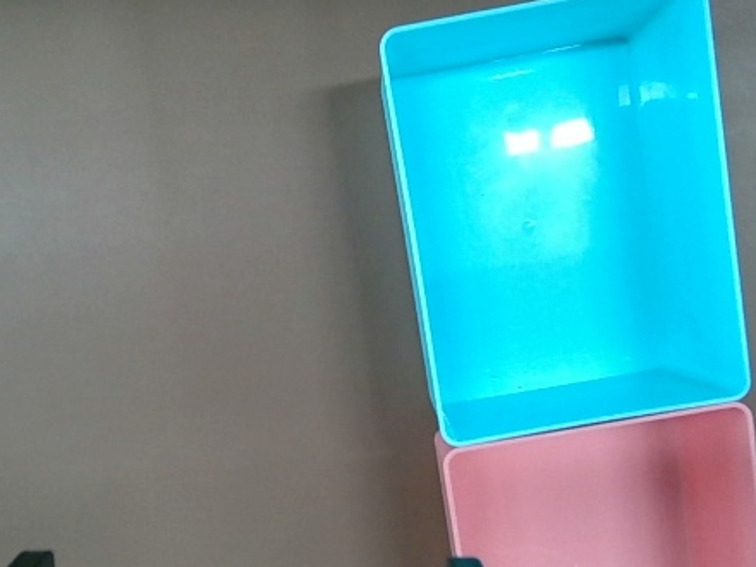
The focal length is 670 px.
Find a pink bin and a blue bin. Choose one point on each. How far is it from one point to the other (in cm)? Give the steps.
Pink bin: pixel (617, 533), depth ≈ 62.0 cm
Blue bin: pixel (557, 124), depth ≈ 59.2 cm
Difference across the image ≈ 38.1 cm
Depth difference = 62.0 - 59.2 = 2.8 cm
Total distance = √(difference across the image² + depth difference²) = √(38.1² + 2.8²) = 38.2 cm
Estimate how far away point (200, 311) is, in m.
0.614
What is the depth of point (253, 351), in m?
0.615
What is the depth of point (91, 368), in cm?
62.1
